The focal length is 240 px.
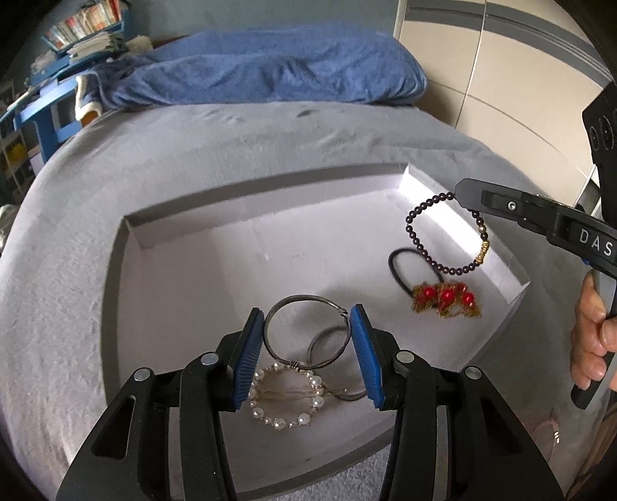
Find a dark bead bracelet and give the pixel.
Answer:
(447,235)

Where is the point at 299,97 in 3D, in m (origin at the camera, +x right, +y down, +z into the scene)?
(-0.034, -0.551, 0.701)

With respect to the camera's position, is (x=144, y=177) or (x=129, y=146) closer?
(x=144, y=177)

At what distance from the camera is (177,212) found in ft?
0.539

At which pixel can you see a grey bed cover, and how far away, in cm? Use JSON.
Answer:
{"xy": [231, 147], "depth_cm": 32.0}

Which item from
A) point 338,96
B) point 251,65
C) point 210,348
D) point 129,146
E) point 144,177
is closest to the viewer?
point 210,348

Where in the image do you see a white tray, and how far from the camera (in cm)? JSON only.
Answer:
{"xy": [185, 266], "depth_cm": 16.0}

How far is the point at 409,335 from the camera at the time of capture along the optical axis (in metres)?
0.140

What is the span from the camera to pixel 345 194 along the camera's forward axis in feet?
0.763

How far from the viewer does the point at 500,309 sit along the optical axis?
0.157 metres

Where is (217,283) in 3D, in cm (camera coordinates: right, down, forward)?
(-6.3, 1.9, 15.4)

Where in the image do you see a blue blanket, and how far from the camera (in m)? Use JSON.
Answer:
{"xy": [278, 73], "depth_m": 0.648}

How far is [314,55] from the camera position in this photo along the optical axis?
2.275 feet

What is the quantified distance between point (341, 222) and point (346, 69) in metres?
0.837

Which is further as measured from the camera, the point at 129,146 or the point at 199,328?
the point at 129,146

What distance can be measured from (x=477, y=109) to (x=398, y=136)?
1.110 metres

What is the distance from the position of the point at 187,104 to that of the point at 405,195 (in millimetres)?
749

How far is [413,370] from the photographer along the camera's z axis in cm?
6.8

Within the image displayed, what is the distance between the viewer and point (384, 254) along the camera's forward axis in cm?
18.8

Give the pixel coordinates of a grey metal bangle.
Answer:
(305, 332)

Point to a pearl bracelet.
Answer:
(286, 397)

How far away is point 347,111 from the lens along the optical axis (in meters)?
0.587

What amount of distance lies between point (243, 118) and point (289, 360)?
48.1cm
